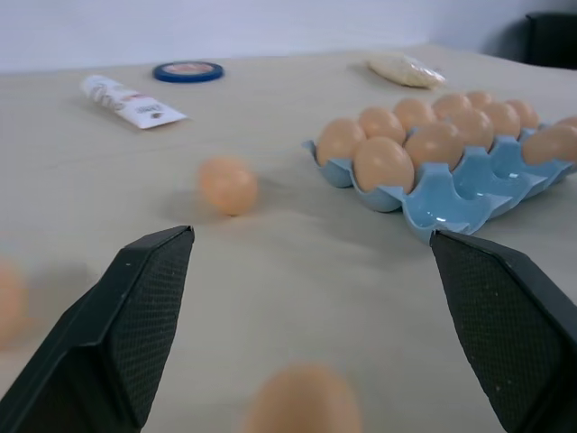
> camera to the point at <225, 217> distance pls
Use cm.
24.3 centimeters
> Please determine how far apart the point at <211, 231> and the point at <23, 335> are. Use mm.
109 millimeters
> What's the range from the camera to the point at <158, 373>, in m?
0.076 meters
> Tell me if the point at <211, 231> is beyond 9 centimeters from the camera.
yes
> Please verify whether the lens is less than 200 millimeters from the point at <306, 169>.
no
